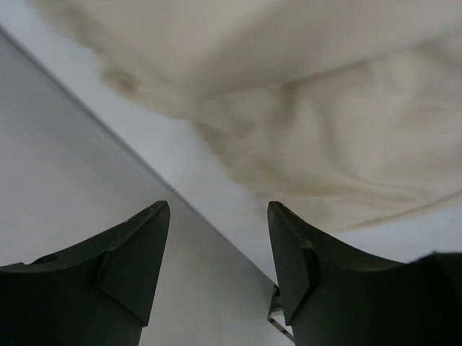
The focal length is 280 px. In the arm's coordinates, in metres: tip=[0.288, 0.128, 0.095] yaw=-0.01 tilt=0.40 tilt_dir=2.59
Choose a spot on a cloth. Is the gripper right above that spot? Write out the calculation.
Cloth: at (326, 101)
Where the gripper would land: (257, 132)
Offset right in the image ≈ 0.044 m
Offset up in the image ≈ 0.031 m
Image right, in the arm's axes = (cos(yaw), sin(yaw)) = (cos(-0.01), sin(-0.01)) = (1.000, -0.010)
Image up, in the arm's axes = (-sin(yaw), cos(yaw)) = (0.010, 1.000)
Move = offset right · image right + offset up · image up = 0.044 · (1.000, -0.010) + 0.031 · (0.010, 1.000) = (0.044, 0.031) m
New position = tip + move = (0.288, 0.128) + (0.044, 0.031) = (0.332, 0.159) m
Length of the move = √(0.044² + 0.031²) = 0.054 m
Lined up (within 0.02 m)? 0.054 ≥ 0.02, so no
